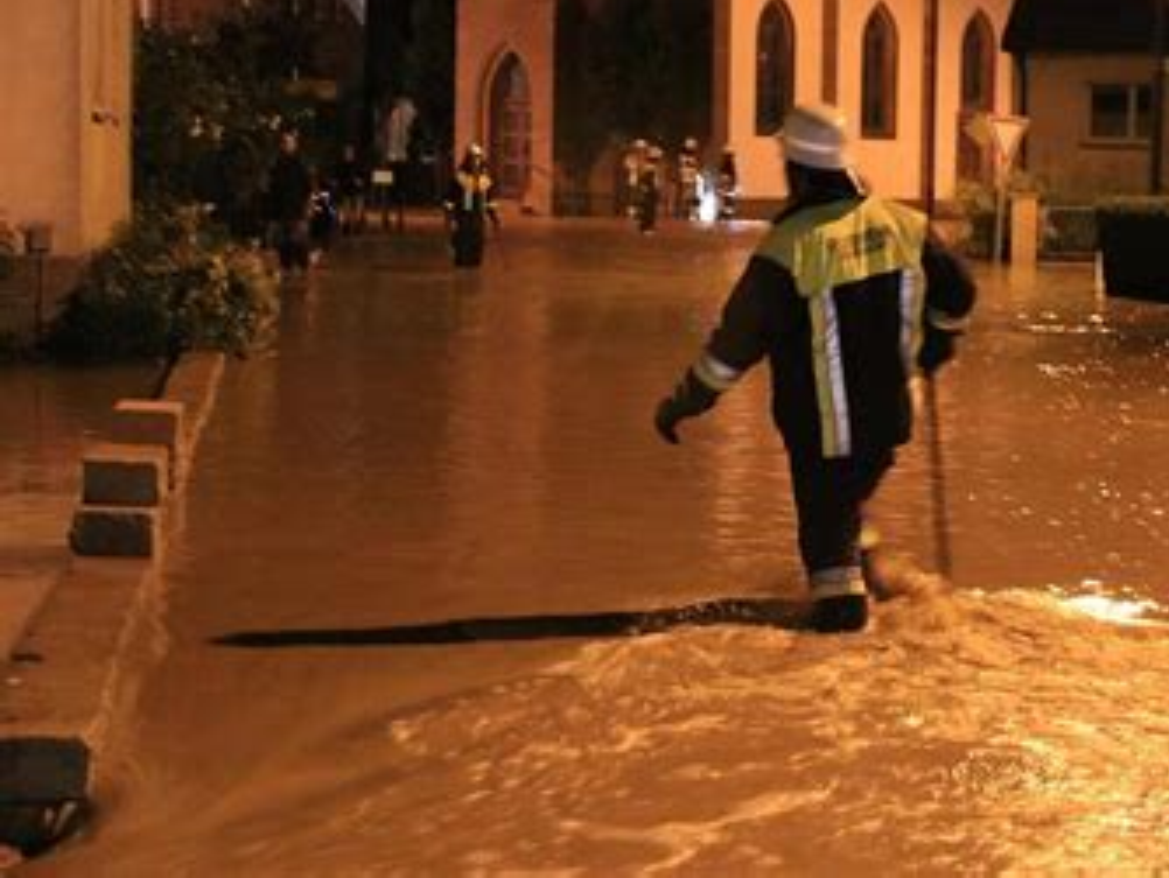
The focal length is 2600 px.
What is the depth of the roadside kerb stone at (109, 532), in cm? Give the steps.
Endpoints: (68, 530), (159, 534)
Real size: about 36.9 cm
Apparent size = sqrt((159 - 68)^2 + (534 - 530)^2) = 91 px
Distance from the camera = focal length * real size / apparent size = 2600 * 36.9 / 91 = 1054.3 cm
